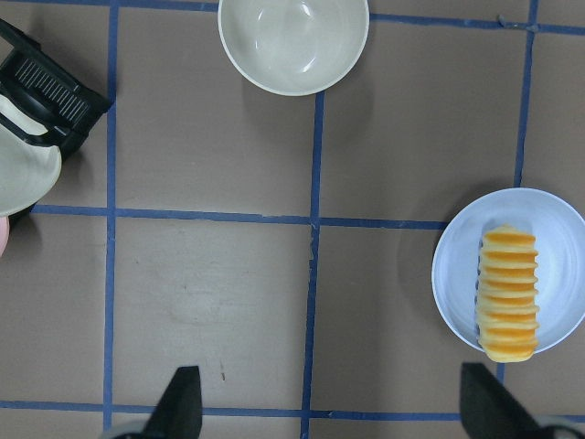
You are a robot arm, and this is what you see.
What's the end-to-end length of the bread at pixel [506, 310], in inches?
Best guess, 6.0in.

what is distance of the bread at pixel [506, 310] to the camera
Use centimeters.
Somewhere near 46.8cm.

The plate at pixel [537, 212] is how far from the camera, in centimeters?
The depth is 50.7cm.

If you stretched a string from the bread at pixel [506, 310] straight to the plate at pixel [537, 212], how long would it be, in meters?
Around 0.128m.

